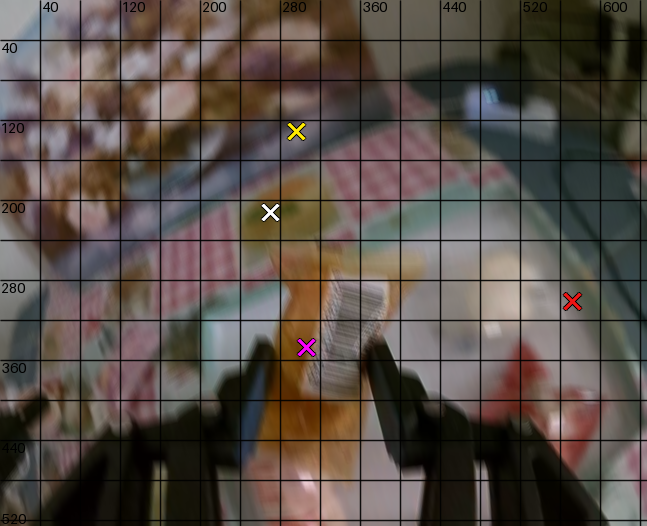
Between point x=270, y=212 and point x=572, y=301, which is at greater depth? Point x=270, y=212
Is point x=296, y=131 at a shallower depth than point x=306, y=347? No
